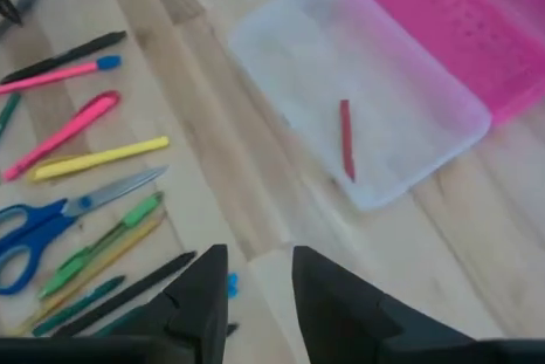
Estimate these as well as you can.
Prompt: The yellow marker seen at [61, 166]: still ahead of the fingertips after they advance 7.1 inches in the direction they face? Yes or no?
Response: Yes

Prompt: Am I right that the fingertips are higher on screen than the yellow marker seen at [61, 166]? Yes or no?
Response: No

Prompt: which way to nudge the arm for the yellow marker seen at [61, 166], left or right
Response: Left

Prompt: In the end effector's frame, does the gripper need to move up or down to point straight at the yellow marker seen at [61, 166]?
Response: Down

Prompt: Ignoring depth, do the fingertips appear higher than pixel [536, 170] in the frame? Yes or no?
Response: No

